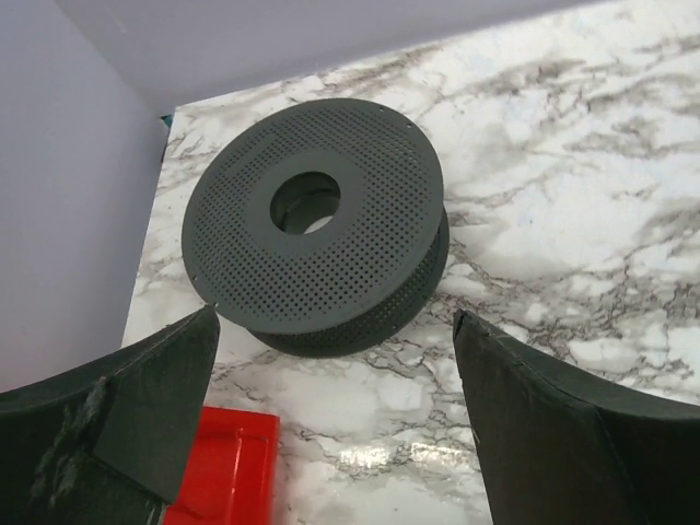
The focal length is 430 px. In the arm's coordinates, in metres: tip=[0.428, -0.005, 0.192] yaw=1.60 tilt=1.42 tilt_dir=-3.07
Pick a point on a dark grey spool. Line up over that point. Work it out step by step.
Dark grey spool: at (326, 292)
Where the gripper would land: (405, 419)
Gap right in the image: about -0.037 m
Gap up in the image: about 0.067 m
Image right, in the arm's axes = (cos(yaw), sin(yaw)) = (cos(1.60), sin(1.60)) = (-0.029, 1.000)
Image up, in the arm's axes = (-sin(yaw), cos(yaw)) = (-1.000, -0.029)
Move = gap right * image right + gap up * image up = -0.037 * (-0.029, 1.000) + 0.067 * (-1.000, -0.029) = (-0.066, -0.039) m
Target = tip + move = (0.428, -0.005) + (-0.066, -0.039) = (0.362, -0.044) m
Length of the move = sqrt((-0.066)^2 + (-0.039)^2) = 0.077 m
Lined up before the move (within 0.02 m)? 0.077 >= 0.02, so no
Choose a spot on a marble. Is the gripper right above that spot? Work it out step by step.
Marble: at (560, 119)
Where the gripper would land: (405, 419)
Gap right in the image: about 0.151 m
Gap up in the image: about 0.237 m
Image right, in the arm's axes = (cos(yaw), sin(yaw)) = (cos(1.60), sin(1.60)) = (-0.029, 1.000)
Image up, in the arm's axes = (-sin(yaw), cos(yaw)) = (-1.000, -0.029)
Move = gap right * image right + gap up * image up = 0.151 * (-0.029, 1.000) + 0.237 * (-1.000, -0.029) = (-0.241, 0.144) m
Target = tip + move = (0.428, -0.005) + (-0.241, 0.144) = (0.187, 0.139) m
Length of the move = sqrt((-0.241)^2 + 0.144^2) = 0.281 m
Lined up (within 0.02 m)? 0.281 >= 0.02, so no
